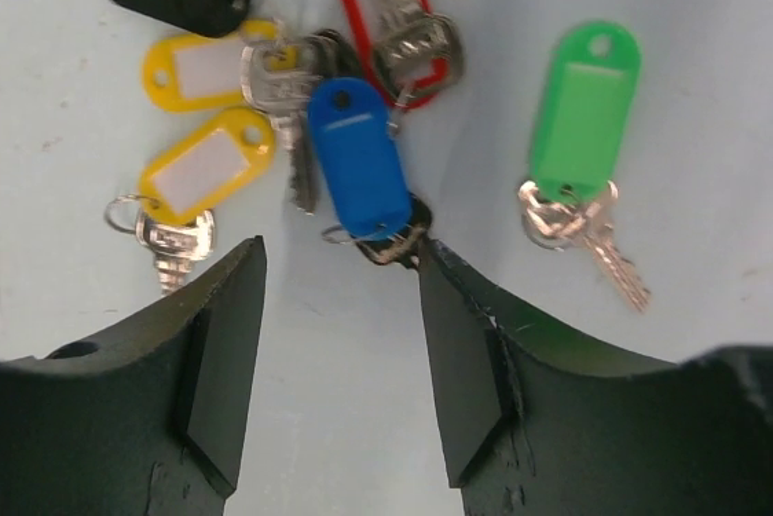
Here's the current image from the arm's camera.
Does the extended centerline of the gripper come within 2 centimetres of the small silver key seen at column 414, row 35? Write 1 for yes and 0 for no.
0
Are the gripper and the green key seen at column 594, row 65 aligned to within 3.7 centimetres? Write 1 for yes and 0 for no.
0
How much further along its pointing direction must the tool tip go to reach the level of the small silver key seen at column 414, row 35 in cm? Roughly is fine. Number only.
4
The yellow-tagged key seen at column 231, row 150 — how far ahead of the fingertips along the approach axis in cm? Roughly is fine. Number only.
3
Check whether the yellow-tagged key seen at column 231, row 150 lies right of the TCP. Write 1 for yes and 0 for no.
0
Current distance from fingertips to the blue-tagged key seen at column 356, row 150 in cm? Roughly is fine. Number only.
3
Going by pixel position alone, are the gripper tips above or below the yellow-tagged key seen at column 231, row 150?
below
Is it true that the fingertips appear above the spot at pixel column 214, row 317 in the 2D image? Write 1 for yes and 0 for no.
1
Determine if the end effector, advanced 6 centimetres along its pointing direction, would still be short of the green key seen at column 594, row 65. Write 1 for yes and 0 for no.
0
